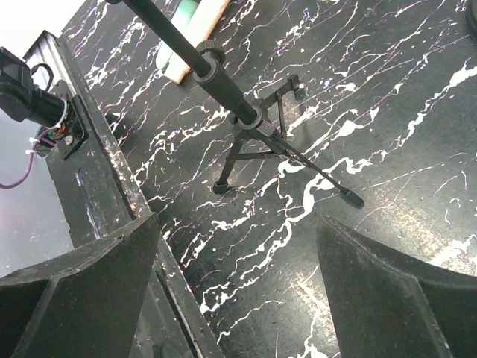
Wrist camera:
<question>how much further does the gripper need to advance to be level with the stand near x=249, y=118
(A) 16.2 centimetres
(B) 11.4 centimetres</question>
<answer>B</answer>
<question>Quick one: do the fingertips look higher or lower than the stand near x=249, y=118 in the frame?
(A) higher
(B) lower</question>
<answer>B</answer>
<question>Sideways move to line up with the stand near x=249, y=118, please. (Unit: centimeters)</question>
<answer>Right 1.0 centimetres</answer>
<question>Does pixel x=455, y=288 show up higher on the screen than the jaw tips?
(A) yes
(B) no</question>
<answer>B</answer>
